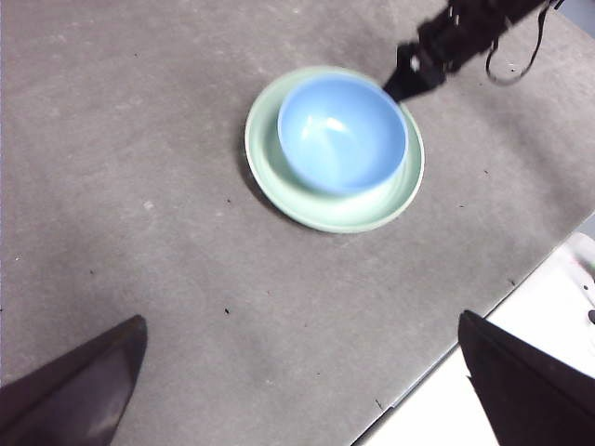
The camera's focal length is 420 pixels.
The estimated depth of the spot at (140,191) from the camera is 42.9 centimeters.
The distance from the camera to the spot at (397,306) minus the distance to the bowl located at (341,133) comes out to -8.7 centimeters.
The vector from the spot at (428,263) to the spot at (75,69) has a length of 46.2 centimeters.
